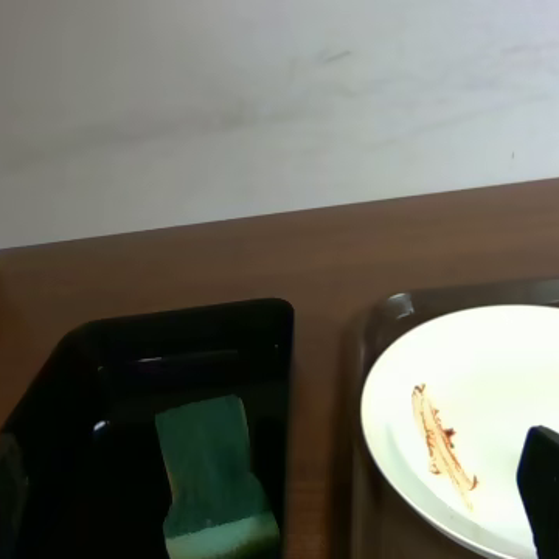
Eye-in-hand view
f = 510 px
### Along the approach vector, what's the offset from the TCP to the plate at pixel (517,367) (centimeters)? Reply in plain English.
Counting only the direction the gripper points, the plate at pixel (517,367) is ahead of the jaw tips by 19.8 cm.

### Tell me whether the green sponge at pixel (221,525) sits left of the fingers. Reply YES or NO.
YES.

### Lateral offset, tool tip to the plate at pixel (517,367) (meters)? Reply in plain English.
The TCP must translate sideways to align with the plate at pixel (517,367), by 0.158 m right.

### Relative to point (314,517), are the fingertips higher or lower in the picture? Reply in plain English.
In the picture, the fingertips appear higher than point (314,517).

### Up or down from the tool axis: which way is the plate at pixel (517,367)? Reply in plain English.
For pointing at the plate at pixel (517,367), the required vertical shift in the gripper's frame is down.

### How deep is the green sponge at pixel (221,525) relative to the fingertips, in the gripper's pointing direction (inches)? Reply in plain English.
Only counting the approach direction, the green sponge at pixel (221,525) is forward of the fingertip plane by 3.7 in.

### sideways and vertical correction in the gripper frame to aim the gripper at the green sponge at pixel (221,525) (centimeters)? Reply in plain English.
To center the green sponge at pixel (221,525) on the tool axis, the gripper moves 2.6 cm left and 14.1 cm down.

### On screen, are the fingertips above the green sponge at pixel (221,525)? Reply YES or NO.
YES.

